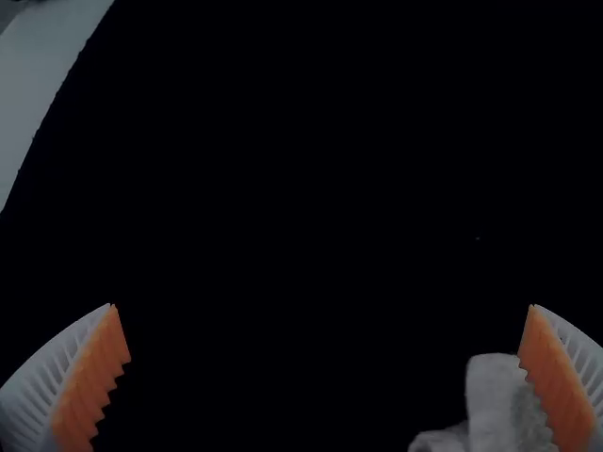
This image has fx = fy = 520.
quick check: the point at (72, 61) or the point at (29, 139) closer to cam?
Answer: point at (29, 139)
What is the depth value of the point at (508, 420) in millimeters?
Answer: 189
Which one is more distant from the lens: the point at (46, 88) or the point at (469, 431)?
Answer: point at (46, 88)
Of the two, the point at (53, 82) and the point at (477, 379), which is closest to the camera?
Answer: point at (477, 379)
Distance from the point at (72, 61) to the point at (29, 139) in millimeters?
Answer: 118
